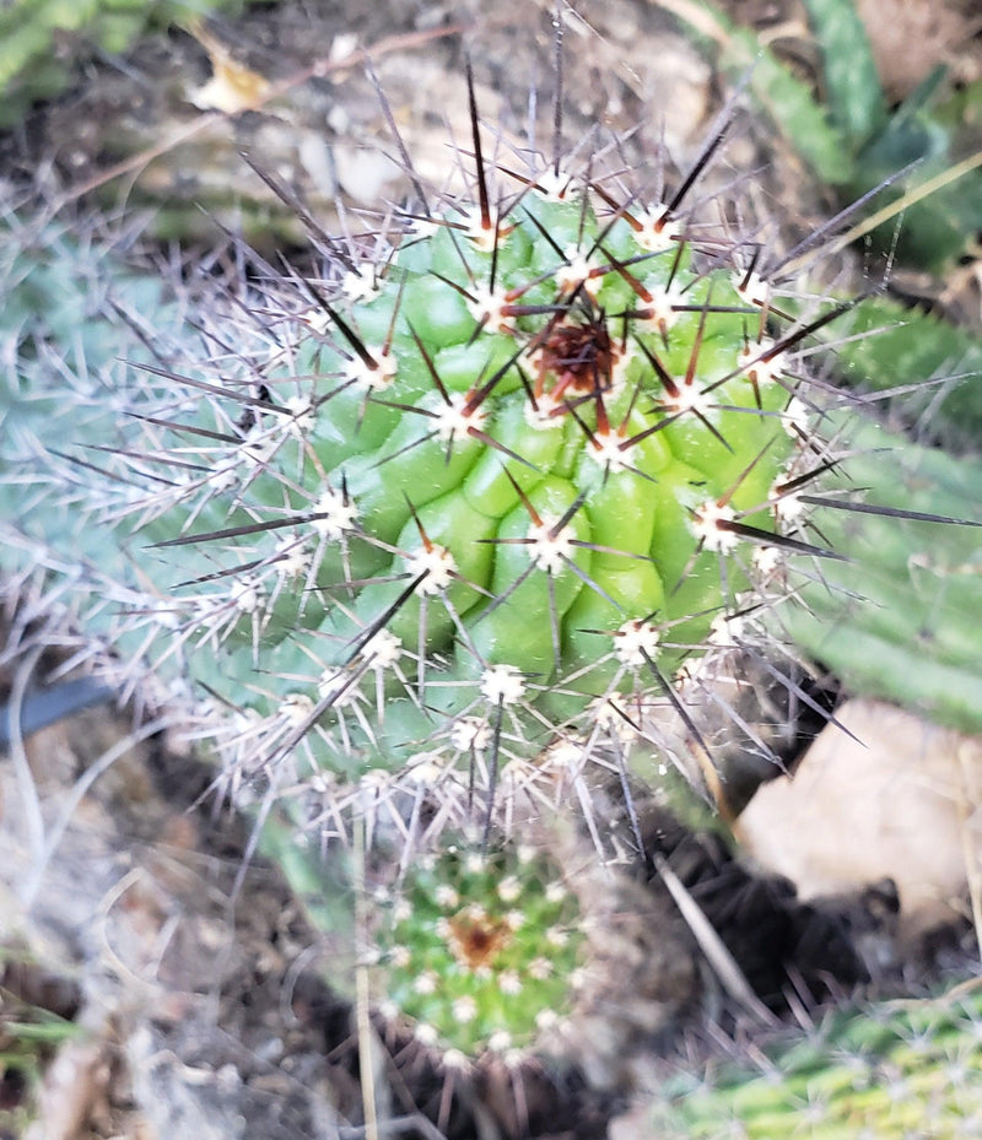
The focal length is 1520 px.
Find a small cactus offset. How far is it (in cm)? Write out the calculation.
Position in the image: (480, 949)
Endpoints: (456, 1049), (510, 848)
Apparent size = √((510 - 456)² + (1049 - 848)²) = 208 px
Actual size ≈ 3.0 cm
Depth = focal length × actual size / apparent size = 1520 × 3.0 / 208 = 21.9 cm
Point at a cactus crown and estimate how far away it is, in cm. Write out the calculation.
Position in the image: (475, 482)
Endpoints: (156, 664), (834, 311)
Apparent size = √((834 - 156)² + (664 - 311)²) = 764 px
Actual size ≈ 8.1 cm
Depth = focal length × actual size / apparent size = 1520 × 8.1 / 764 = 16.1 cm
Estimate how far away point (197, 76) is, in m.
0.245
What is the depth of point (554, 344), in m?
0.152
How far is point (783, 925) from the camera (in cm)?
26.2
